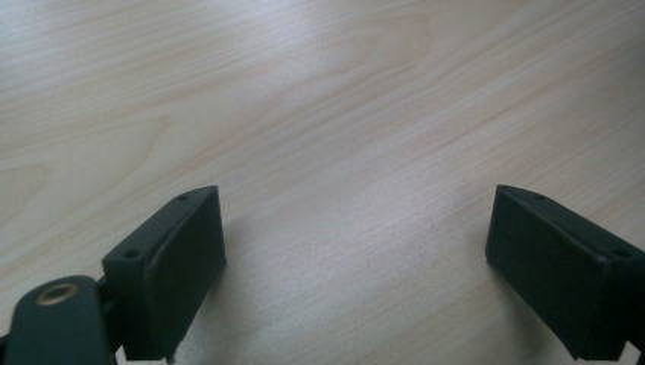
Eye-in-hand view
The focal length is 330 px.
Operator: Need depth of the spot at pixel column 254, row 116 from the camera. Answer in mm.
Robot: 144 millimeters
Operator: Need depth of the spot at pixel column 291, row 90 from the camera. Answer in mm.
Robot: 151 millimeters
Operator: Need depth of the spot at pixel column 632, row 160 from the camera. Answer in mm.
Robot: 137 millimeters
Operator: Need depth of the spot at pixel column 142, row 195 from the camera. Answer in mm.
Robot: 127 millimeters
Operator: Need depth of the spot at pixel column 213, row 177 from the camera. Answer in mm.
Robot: 130 millimeters
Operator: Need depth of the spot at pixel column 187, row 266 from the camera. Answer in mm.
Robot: 76 millimeters
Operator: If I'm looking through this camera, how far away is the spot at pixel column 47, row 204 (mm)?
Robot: 125 millimeters
